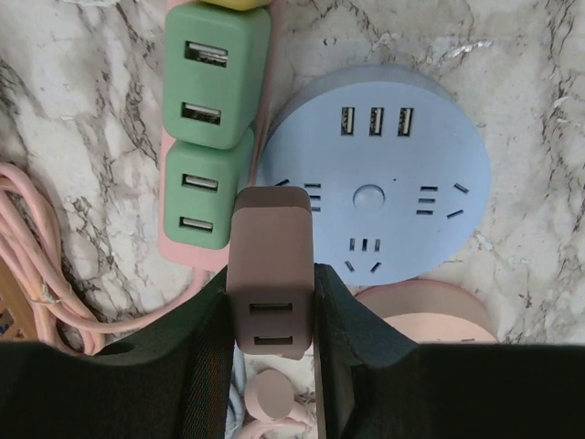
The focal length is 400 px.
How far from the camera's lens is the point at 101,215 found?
24.1 centimetres

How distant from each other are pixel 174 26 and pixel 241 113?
31 millimetres

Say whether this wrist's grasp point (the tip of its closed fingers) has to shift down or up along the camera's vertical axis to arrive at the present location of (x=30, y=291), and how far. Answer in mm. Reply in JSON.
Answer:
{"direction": "down", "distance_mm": 25}

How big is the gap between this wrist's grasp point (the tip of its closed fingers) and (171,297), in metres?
0.151

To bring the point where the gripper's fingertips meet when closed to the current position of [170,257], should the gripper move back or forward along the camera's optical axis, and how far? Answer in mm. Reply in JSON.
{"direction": "forward", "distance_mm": 68}

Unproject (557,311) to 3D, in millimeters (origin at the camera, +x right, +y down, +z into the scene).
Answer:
(171, 59, 250)

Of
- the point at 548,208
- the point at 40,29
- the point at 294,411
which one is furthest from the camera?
the point at 294,411

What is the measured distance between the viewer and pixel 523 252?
0.750ft

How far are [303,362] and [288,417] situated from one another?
4.5cm

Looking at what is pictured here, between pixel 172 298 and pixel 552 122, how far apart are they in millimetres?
247

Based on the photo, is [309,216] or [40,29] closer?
[309,216]

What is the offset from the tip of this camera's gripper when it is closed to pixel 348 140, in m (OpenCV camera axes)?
(0.030, -0.054, 0.022)

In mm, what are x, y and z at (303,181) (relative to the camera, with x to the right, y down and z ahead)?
(5, -17, 183)

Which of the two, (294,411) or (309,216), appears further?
(294,411)

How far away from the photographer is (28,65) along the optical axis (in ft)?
0.641

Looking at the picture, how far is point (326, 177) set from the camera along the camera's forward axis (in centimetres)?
18.2

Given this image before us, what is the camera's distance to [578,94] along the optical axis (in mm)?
179

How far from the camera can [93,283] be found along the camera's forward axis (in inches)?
10.77

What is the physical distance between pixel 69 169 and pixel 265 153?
0.125 metres

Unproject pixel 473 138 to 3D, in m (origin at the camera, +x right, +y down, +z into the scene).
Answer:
(0.076, -0.034, 0.165)

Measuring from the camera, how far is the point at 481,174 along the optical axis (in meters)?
0.174

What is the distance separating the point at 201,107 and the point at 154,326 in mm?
69

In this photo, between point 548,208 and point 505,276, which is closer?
point 548,208

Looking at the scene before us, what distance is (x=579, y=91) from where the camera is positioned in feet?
0.586

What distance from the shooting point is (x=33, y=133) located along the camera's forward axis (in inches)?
8.49

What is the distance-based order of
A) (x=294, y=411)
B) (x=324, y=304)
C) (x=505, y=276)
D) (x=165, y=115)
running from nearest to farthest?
(x=324, y=304) < (x=165, y=115) < (x=505, y=276) < (x=294, y=411)

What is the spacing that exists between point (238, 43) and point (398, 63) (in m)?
0.095
